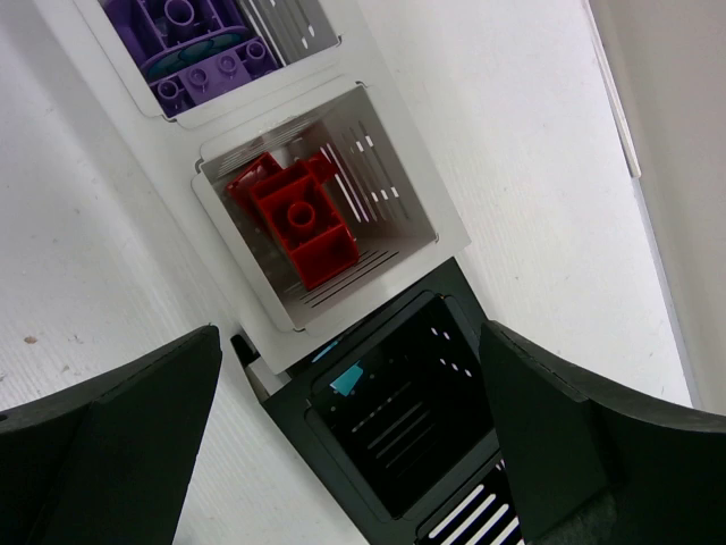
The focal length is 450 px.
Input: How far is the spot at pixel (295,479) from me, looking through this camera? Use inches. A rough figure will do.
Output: Approx. 13 inches.
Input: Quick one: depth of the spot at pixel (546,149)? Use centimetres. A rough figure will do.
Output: Approx. 39 centimetres.
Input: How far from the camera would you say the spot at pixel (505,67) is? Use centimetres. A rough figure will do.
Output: Approx. 37 centimetres.
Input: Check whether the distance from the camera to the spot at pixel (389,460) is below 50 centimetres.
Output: Yes.
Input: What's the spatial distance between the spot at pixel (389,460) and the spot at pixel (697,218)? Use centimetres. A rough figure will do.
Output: Approx. 40 centimetres.
